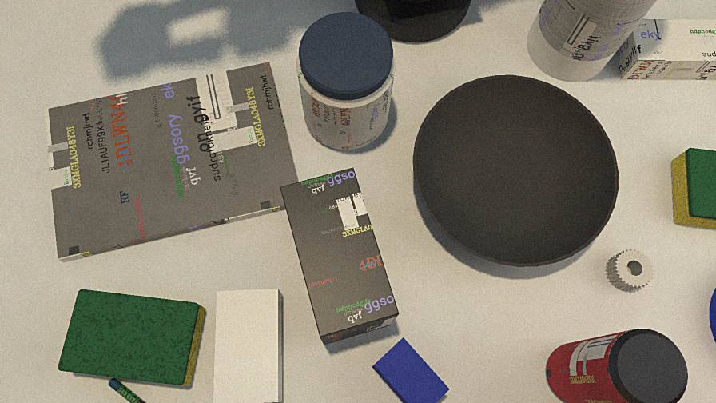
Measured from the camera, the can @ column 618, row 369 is 376 mm away.
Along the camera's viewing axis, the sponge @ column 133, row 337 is 477 mm out.
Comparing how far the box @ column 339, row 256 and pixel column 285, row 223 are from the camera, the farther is pixel column 285, row 223.
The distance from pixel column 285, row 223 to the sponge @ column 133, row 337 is 165 mm.
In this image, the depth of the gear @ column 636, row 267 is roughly 523 mm.
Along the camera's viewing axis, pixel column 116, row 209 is 532 mm out.
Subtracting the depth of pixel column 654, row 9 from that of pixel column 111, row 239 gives -104 mm.
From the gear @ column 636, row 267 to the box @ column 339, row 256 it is 281 mm.
